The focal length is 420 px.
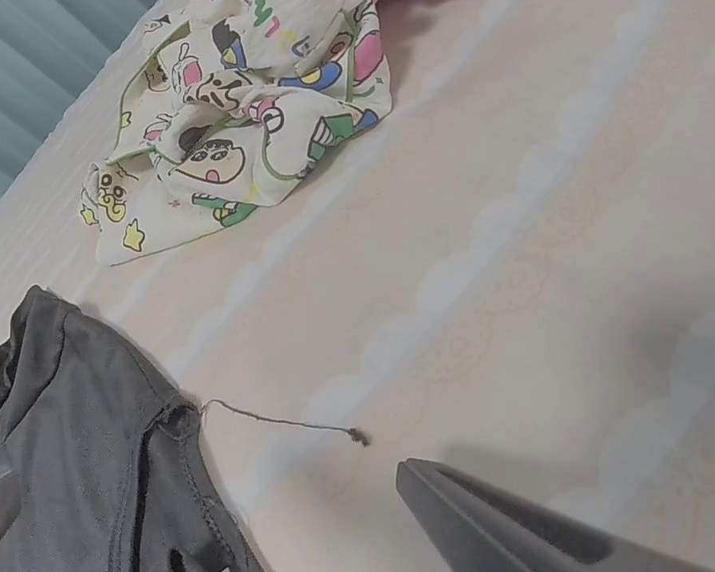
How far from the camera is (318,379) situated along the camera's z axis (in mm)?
154

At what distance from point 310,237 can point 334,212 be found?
0.015m

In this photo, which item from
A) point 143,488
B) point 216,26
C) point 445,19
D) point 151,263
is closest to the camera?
point 143,488

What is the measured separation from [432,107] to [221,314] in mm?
141

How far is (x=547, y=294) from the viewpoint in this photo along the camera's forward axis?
133mm

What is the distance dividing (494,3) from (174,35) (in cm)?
23.1

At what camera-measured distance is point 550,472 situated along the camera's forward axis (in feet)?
0.359

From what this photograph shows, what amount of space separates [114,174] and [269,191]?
0.147 m

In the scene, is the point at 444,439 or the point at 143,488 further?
the point at 143,488

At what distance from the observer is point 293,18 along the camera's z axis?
16.4 cm

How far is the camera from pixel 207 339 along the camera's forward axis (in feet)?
0.617

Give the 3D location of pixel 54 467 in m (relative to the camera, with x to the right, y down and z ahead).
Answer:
(-0.161, 0.108, 0.181)

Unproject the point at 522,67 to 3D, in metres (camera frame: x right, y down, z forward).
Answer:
(0.080, -0.094, 0.180)

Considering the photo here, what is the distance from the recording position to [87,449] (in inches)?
7.02

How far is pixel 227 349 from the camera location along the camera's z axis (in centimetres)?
18.0

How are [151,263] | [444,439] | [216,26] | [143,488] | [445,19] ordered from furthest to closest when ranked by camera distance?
[151,263] → [445,19] → [216,26] → [143,488] → [444,439]

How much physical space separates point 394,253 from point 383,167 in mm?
47

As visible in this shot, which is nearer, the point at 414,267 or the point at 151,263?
the point at 414,267

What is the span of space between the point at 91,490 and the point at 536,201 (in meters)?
0.228

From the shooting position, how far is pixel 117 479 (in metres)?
0.162

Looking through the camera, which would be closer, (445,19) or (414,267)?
(414,267)

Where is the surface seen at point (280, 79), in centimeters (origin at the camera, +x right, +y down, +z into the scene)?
(-3.4, -10.4, 19.6)

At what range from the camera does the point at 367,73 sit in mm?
194
